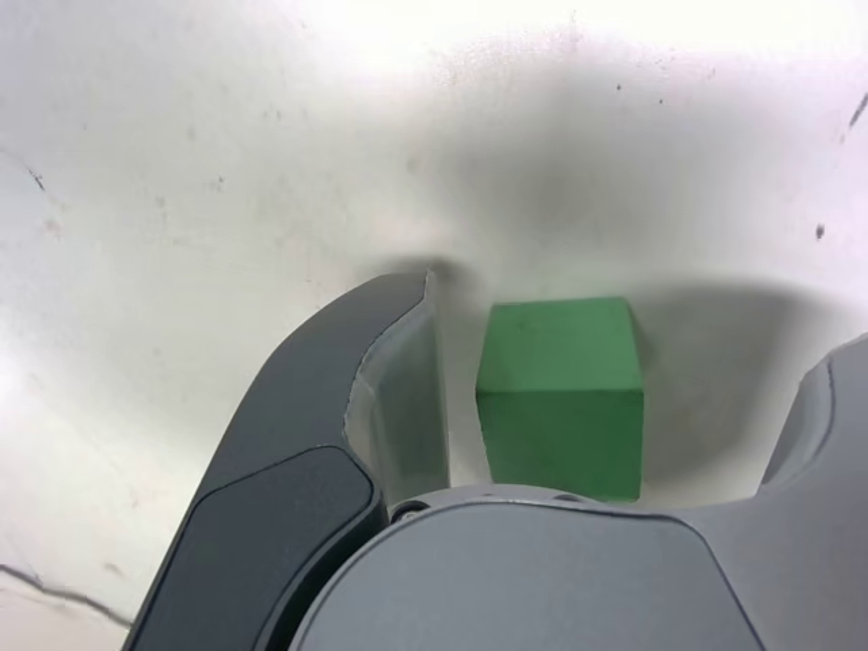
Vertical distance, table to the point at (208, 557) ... 10.8 centimeters
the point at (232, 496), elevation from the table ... 9.9 centimeters
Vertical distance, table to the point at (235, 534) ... 10.4 centimeters
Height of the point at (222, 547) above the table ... 10.6 centimeters
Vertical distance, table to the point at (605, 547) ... 10.3 centimeters
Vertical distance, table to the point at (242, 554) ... 10.7 centimeters
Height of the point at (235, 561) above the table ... 10.8 centimeters
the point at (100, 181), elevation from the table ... 0.0 centimeters
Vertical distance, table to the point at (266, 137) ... 0.0 centimeters
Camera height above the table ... 13.8 centimeters
